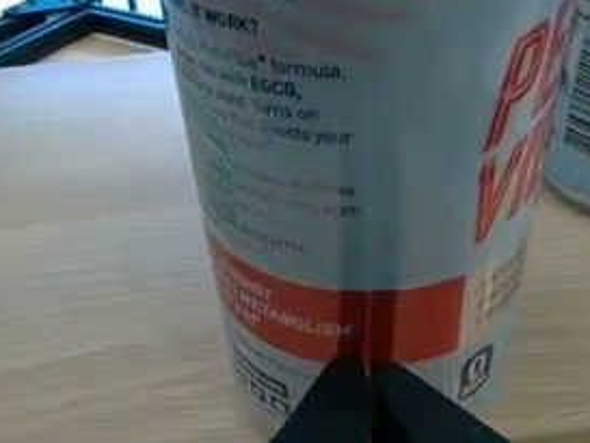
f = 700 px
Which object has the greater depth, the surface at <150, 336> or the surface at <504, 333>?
surface at <150, 336>
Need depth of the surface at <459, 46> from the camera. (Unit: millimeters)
77
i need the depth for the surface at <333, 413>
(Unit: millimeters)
81
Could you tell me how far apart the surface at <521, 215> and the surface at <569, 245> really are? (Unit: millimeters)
84
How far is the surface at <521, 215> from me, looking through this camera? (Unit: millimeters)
103
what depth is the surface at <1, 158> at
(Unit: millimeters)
232
